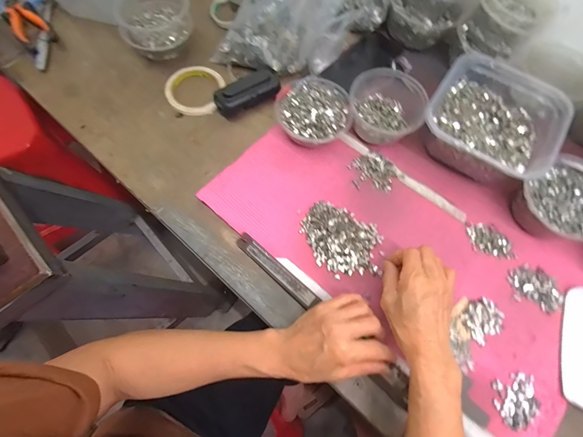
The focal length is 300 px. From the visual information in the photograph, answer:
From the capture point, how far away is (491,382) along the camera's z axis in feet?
1.176

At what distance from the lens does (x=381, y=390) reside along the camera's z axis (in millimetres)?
361

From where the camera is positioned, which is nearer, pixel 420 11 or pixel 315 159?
pixel 315 159

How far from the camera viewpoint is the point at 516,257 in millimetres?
413

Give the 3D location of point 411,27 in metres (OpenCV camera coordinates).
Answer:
(0.206, -0.327, 0.514)

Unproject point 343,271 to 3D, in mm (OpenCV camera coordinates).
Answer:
(69, 71, 400)

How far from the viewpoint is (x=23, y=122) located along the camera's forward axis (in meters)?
0.843

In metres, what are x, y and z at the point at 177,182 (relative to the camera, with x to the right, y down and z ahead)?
(-0.172, -0.054, 0.452)

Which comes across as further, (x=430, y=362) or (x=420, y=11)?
(x=420, y=11)

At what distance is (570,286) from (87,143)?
720mm

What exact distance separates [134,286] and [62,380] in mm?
381

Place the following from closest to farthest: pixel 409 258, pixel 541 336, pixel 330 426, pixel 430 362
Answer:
pixel 430 362, pixel 409 258, pixel 541 336, pixel 330 426

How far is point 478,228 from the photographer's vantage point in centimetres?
42.5

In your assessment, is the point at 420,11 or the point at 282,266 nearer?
the point at 282,266

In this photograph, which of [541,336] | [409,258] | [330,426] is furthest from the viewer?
[330,426]

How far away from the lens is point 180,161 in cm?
46.2

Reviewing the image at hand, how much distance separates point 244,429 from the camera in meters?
0.517

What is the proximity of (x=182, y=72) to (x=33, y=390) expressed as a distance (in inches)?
18.69

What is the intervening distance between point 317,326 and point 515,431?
0.835 ft

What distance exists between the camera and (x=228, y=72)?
525mm

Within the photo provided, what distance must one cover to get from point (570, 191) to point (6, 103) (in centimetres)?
121.3

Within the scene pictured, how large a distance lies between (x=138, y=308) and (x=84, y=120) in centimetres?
41.3

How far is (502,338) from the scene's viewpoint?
14.77 inches
